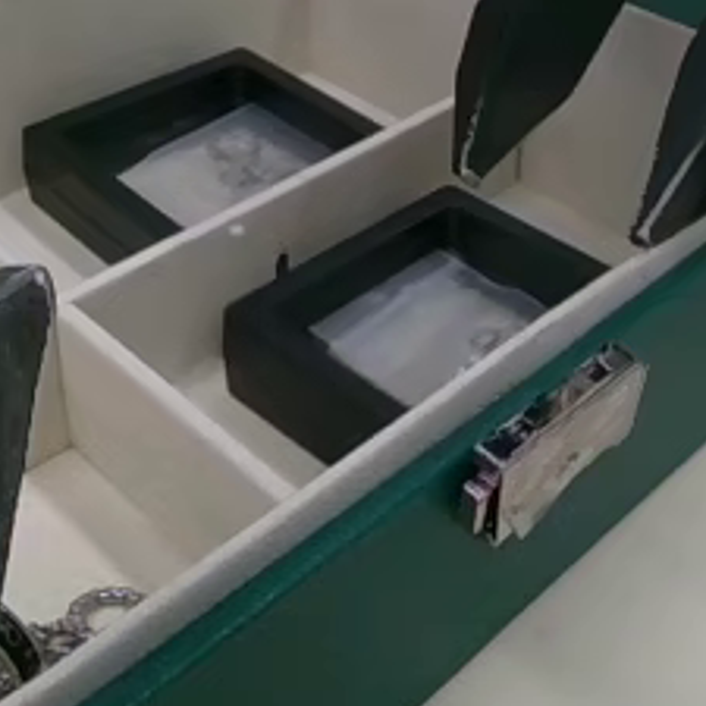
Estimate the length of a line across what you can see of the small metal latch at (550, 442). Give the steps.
Actual size ~ 3.4 cm
Opposite edges: (472, 519), (636, 360)
Size in the image = sqrt((636 - 472)**2 + (519 - 360)**2) = 228 px
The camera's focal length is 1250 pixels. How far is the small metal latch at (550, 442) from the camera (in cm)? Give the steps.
Distance = focal length * actual size / size in the image = 1250 * 3.4 / 228 = 18.6 cm
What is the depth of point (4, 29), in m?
0.277
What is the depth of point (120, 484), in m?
0.224
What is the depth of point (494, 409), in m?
0.173
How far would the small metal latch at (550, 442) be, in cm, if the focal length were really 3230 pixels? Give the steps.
Distance = focal length * actual size / size in the image = 3230 * 3.4 / 228 = 48.2 cm
